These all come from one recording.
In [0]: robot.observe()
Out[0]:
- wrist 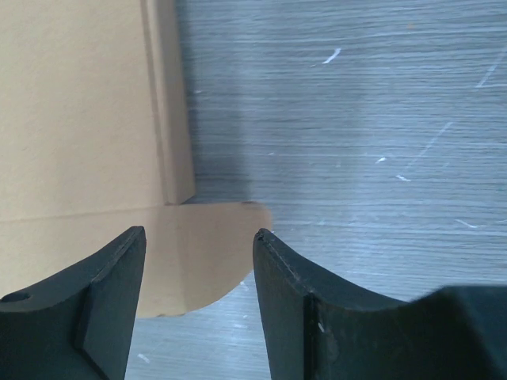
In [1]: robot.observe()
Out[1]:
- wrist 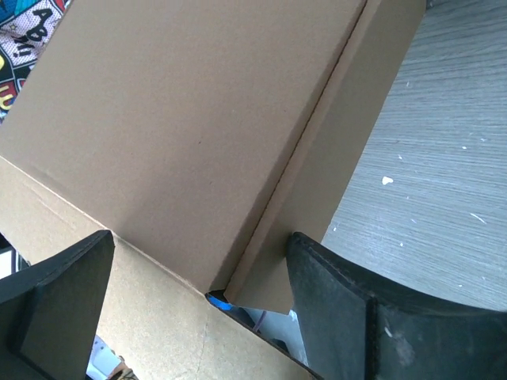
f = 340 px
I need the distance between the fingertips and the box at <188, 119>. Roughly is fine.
approx. 50 mm
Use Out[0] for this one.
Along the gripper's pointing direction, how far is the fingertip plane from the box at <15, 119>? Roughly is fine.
approx. 68 mm
